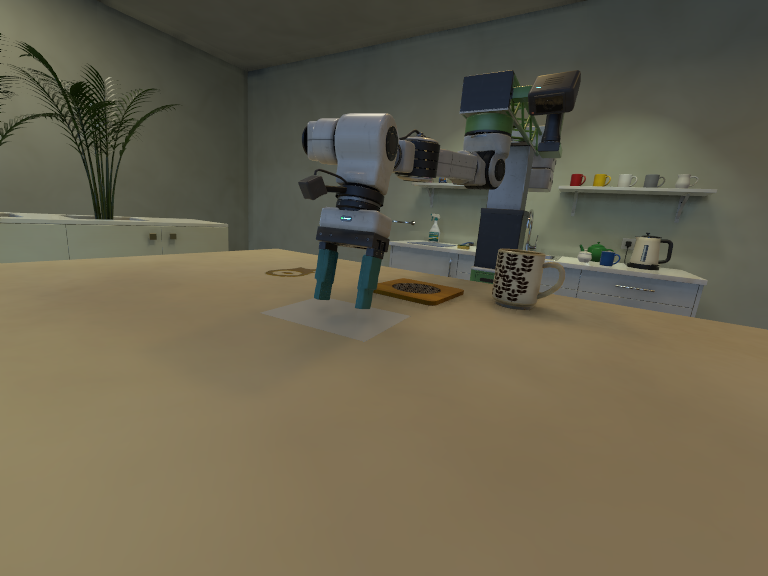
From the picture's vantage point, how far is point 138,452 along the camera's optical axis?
0.642 feet

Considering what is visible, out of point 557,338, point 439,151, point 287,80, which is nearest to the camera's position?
point 557,338

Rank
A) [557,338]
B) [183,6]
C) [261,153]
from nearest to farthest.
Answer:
[557,338], [183,6], [261,153]

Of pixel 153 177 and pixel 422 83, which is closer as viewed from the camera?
pixel 422 83

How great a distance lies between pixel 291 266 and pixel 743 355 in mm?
838

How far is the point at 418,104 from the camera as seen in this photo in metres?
3.27

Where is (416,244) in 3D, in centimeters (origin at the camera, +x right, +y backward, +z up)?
(27.3, -283.9, 36.5)

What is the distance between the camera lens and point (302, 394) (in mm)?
271

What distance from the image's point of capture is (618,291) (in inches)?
85.75

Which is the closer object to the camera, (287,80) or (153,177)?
(153,177)

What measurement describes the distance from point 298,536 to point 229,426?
0.10 m

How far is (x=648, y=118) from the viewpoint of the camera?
7.959 feet

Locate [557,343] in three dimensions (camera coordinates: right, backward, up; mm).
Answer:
(226, -441, -72)

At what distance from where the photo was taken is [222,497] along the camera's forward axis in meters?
0.17

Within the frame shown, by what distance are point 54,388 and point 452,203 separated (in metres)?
3.24

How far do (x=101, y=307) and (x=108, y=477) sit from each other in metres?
0.35

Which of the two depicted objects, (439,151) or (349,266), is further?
(349,266)

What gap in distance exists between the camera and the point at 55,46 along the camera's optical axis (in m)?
2.85

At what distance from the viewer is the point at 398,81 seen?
334.4 centimetres

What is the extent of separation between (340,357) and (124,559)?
220 mm

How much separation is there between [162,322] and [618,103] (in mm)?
3220

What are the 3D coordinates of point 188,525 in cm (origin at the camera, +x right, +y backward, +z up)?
(-8.9, -15.4, -10.8)

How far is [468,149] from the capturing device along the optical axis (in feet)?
3.47
